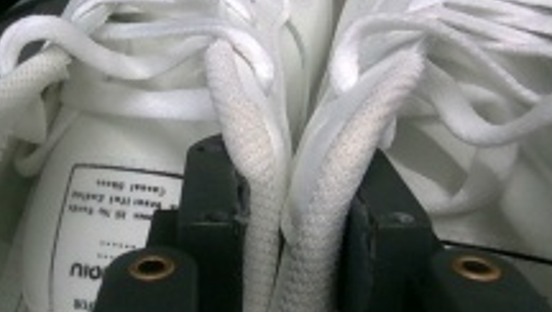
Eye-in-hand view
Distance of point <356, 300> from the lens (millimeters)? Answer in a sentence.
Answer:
From the lens, point <356, 300> is about 83 millimeters away.
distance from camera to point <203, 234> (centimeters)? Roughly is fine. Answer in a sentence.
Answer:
The camera is separated from point <203, 234> by 8 centimeters.
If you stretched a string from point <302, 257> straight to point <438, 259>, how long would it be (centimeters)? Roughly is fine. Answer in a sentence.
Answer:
The straight-line distance between point <302, 257> and point <438, 259> is 2 centimeters.
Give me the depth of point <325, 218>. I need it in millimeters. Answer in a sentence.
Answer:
From the viewpoint of this photo, point <325, 218> is 88 millimeters away.
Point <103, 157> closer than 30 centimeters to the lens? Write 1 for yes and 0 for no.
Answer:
1
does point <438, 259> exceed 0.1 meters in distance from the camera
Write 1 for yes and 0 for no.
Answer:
0
